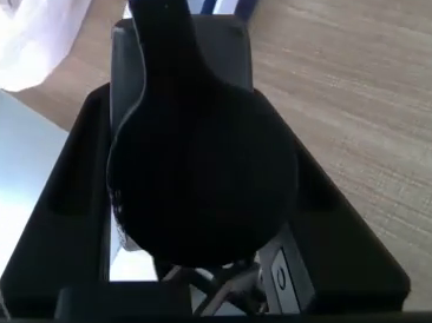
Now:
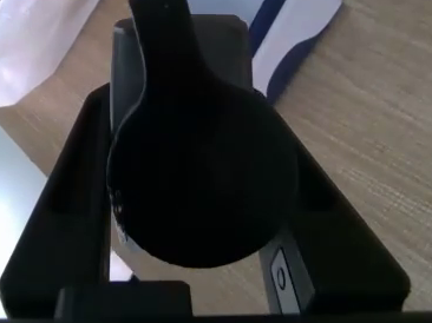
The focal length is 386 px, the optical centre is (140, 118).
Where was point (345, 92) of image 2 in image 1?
[289, 15]
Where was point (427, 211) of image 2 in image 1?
[354, 82]
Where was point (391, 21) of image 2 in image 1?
out of view
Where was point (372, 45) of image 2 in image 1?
out of view
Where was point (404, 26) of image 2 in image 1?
out of view
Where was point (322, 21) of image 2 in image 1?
out of view
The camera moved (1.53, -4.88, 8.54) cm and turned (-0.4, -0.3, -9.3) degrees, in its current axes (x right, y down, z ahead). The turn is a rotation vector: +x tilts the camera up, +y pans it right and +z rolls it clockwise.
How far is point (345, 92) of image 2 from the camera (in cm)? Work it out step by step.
Same point in image 1: (289, 15)
Lens distortion: small
Without the rotation = (289, 15) rotated by (0.4, 0.3, 9.3) degrees = (307, 38)
Shift in y = 38 - 92 = -54 px
Pixels from centre = 38 - 118 = -80 px
Depth = (focal length * move down - pixels from centre * move ahead) / shift = (386 * (-4.88) - (-80) * 8.54) / (-54) = (-1883.68 - (-683.2)) / (-54) = -1200.48 / (-54) = 22.2 cm
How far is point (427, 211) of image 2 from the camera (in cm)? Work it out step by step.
Same point in image 1: (354, 82)
Lens distortion: small
Without the rotation = (354, 82) rotated by (0.4, 0.3, 9.3) degrees = (360, 115)
Shift in y = 115 - 211 = -96 px
Pixels from centre = 115 - 118 = -3 px
Depth = (focal length * move down - pixels from centre * move ahead) / shift = (386 * (-4.88) - (-3) * 8.54) / (-96) = (-1883.68 - (-25.62)) / (-96) = -1858.06 / (-96) = 19.4 cm
